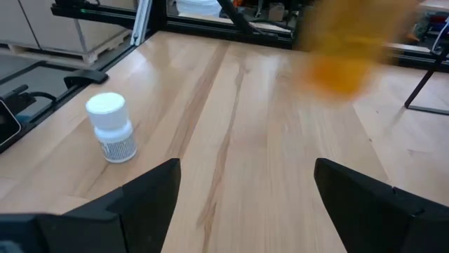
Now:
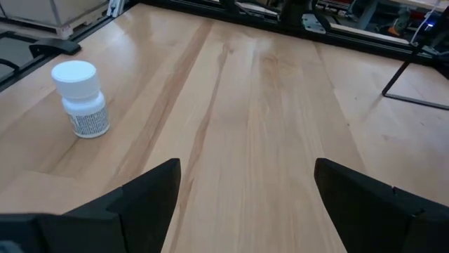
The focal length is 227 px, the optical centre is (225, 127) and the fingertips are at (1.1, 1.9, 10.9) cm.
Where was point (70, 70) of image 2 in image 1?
[102, 103]
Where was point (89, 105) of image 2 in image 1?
[118, 133]
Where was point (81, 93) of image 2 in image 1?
[112, 123]
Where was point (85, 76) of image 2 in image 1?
[115, 107]
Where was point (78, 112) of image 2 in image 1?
[109, 139]
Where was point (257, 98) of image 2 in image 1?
[275, 117]
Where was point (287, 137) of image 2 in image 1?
[307, 155]
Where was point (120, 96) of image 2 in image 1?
[144, 122]
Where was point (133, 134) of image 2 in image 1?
[158, 158]
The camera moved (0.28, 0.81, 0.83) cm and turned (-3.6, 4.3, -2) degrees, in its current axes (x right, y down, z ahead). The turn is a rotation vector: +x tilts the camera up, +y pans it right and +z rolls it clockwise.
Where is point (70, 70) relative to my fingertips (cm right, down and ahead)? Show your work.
In image 1: (102, 103)
Lens distortion: small
Corrected for the turn = (102, 103) rotated by (3.6, -4.3, 2) degrees = (79, 82)
Disparity in y = 82 - 70 = 12 px
Pixels from centre = 82 - 127 = -45 px
Depth = (focal length · move down - pixels from centre · move ahead) / disparity = (227 · 0.81 - (-45) · 0.83) / 12 = (183.87 - (-37.35)) / 12 = 221.22 / 12 = 18.4 cm
Right of the camera = (x - centre x) · depth / focal length = (70 - 225) · 18.4 / 227 = -12.6 cm
Down from the camera = (y - centre y) · depth / focal length = (70 - 127) · 18.4 / 227 = -4.6 cm
From the fingertips = (right, down, depth) - fingertips = (-12.6, -4.6, 18.4) - (1.1, 1.9, 10.9) = (-13.7, -6.5, 7.5) cm
If I closed now, would that point be between the fingertips? no
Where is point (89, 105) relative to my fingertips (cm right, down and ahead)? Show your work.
In image 1: (118, 133)
Lens distortion: small
Corrected for the turn = (118, 133) rotated by (3.6, -4.3, 2) degrees = (96, 114)
Disparity in y = 114 - 105 = 9 px, too small to triangulate
Depth by eye ≈ 20.2 cm
Right of the camera = (x - centre x) · depth / focal length = (89 - 225) · 20.2 / 227 = -12.1 cm
Down from the camera = (y - centre y) · depth / focal length = (105 - 127) · 20.2 / 227 = -2.0 cm
From the fingertips = (right, down, depth) - fingertips = (-12.1, -2.0, 20.2) - (1.1, 1.9, 10.9) = (-13.2, -3.9, 9.3) cm
If I closed now, would that point be between the fingertips? no
